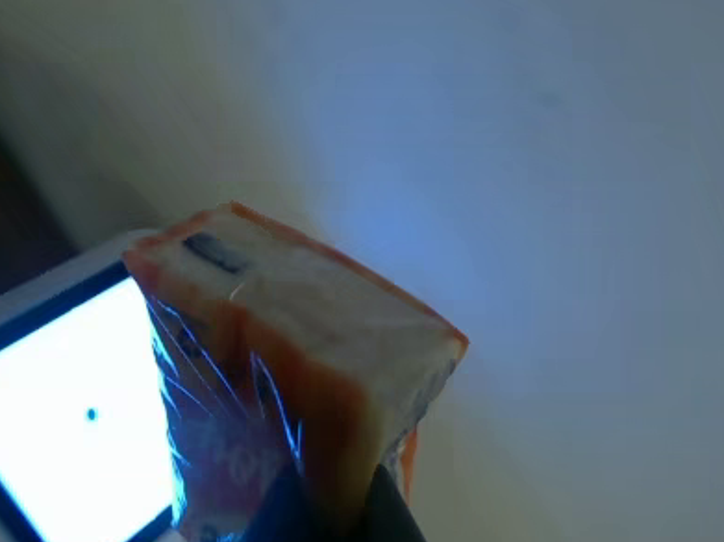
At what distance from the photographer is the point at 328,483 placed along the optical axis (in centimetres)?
8.5

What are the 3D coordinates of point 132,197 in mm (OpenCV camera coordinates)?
(-100, -32, 256)

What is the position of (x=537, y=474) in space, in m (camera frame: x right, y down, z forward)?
(0.066, 0.077, 0.229)

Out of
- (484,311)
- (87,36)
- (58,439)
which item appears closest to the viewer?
(58,439)

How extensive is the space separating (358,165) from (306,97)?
30 mm

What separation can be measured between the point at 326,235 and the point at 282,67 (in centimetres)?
6.2

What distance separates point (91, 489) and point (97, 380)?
0.03 m

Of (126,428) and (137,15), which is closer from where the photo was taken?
(126,428)

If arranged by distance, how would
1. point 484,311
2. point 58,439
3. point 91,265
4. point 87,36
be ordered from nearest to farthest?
1. point 58,439
2. point 91,265
3. point 484,311
4. point 87,36

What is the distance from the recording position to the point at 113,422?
17.0 cm

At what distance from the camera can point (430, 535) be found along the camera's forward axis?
0.26 metres

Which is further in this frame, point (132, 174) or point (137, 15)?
point (132, 174)

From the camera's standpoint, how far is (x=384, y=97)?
0.653 ft

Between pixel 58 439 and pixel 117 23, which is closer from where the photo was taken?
pixel 58 439

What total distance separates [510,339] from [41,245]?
0.662 feet

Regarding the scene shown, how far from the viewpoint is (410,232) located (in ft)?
0.70

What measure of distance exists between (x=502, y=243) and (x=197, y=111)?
0.407 ft

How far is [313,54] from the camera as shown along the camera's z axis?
0.20 meters

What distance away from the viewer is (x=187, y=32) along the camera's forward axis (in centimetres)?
21.7

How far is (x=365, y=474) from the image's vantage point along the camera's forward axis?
0.08 meters

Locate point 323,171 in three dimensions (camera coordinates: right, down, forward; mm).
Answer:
(-14, -36, 217)

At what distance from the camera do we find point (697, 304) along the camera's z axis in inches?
7.33

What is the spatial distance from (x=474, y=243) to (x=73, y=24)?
18.1 centimetres
